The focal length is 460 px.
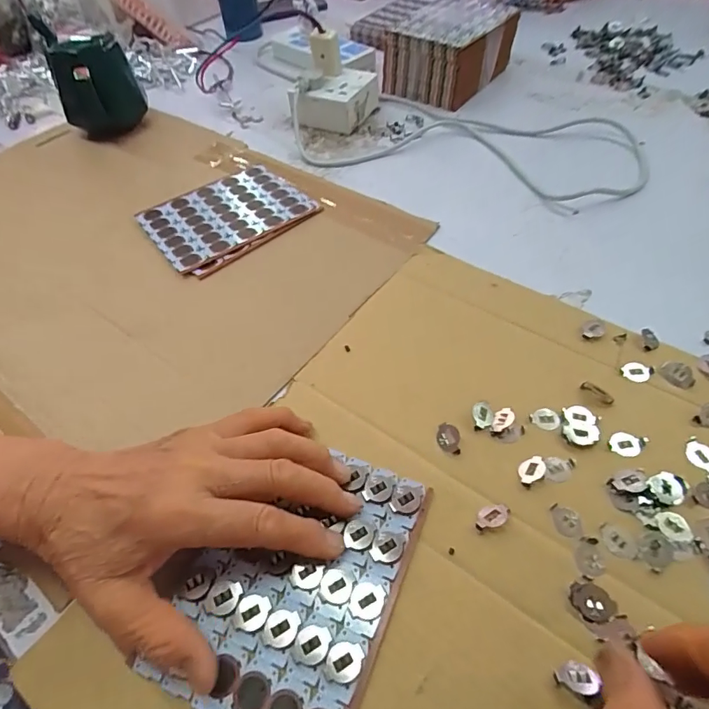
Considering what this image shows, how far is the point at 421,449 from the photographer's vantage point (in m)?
0.30

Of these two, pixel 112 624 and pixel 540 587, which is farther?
pixel 540 587

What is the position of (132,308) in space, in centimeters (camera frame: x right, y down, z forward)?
(-19.7, -4.1, 40.6)

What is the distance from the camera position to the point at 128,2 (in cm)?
69.0

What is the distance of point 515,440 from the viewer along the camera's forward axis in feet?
1.01

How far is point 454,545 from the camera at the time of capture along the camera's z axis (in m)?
0.27

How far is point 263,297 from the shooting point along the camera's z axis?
1.308 ft

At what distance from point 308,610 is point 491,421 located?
0.533 feet

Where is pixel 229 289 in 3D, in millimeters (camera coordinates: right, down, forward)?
(-111, -57, 406)

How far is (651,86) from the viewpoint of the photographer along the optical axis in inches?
24.19

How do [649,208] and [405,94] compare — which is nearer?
[649,208]

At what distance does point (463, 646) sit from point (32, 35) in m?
1.10

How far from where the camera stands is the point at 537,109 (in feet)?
1.98

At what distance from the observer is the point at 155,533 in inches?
8.60

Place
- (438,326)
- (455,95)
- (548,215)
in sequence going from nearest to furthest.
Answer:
1. (438,326)
2. (548,215)
3. (455,95)

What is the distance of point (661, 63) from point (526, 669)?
0.79 m

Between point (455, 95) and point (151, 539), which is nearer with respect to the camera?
point (151, 539)

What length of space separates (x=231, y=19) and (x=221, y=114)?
0.38m

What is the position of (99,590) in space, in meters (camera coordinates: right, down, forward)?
(-0.123, 0.114, 0.221)

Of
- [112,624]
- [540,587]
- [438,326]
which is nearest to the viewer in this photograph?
[112,624]

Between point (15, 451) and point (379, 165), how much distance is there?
18.43 inches

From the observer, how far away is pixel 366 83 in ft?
1.93

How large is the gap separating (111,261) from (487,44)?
531 millimetres
